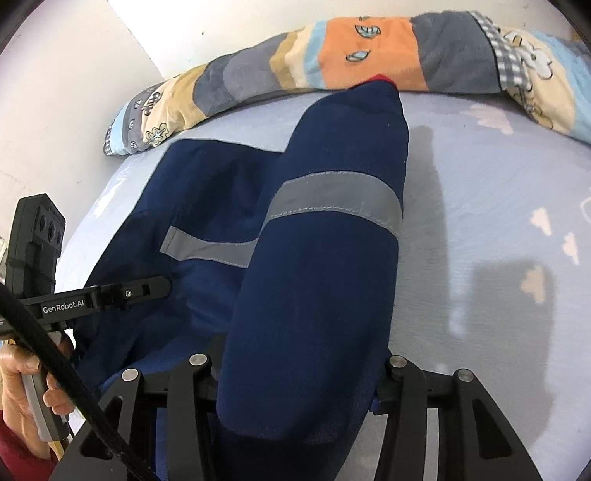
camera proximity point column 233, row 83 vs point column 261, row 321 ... Point column 261, row 321.
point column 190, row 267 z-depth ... 18.0cm.
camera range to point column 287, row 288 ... 8.2cm.
